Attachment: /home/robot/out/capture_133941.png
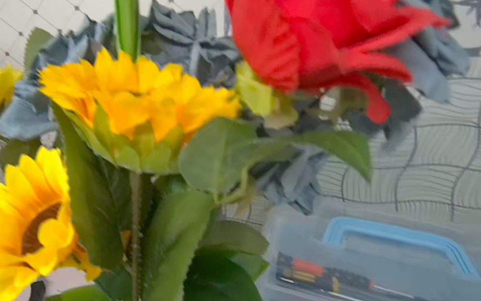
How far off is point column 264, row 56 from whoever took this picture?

~127 mm

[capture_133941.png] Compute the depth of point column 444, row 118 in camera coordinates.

~520 mm

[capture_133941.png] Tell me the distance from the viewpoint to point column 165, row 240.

~183 mm

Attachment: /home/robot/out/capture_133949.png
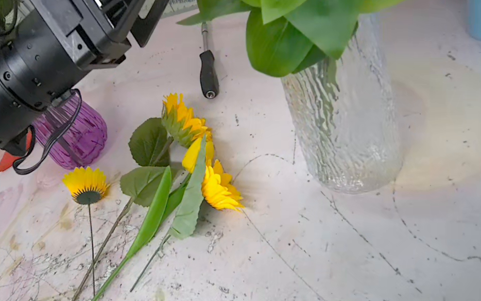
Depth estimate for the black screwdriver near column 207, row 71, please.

~513 mm

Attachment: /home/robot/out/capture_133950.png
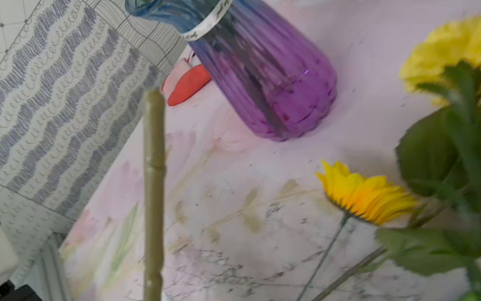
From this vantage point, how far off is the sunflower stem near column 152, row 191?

~70 mm

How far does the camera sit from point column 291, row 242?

~358 mm

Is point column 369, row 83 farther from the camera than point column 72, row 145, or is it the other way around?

point column 72, row 145

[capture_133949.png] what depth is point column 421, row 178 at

~360 mm

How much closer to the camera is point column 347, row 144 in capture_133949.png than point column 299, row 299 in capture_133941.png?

75 mm

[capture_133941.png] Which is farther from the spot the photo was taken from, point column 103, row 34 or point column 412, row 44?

point column 103, row 34

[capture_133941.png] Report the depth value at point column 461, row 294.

~406 mm

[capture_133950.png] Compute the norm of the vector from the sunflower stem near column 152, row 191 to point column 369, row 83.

~356 mm

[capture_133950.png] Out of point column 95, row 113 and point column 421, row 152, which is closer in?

point column 421, row 152

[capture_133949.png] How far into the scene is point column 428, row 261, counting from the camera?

~324 mm

